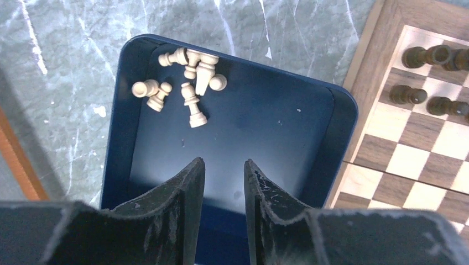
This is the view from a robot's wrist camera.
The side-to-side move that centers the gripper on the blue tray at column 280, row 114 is 2 in right.
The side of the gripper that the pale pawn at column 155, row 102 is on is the left.
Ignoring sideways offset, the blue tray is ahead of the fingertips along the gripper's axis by 3 in.
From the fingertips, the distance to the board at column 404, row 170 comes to 7 in.
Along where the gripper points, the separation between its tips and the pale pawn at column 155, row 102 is 3 in.
